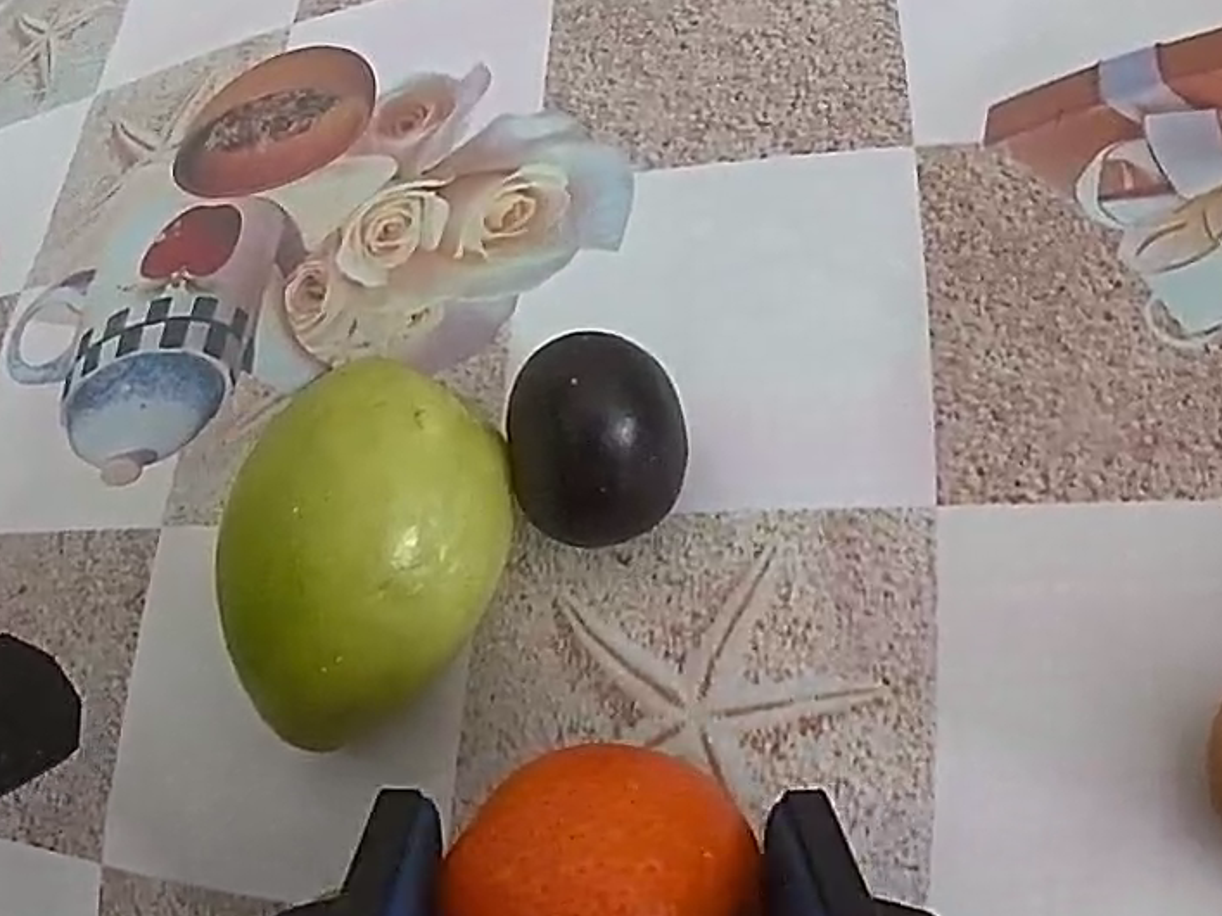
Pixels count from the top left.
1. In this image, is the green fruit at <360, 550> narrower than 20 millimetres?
no
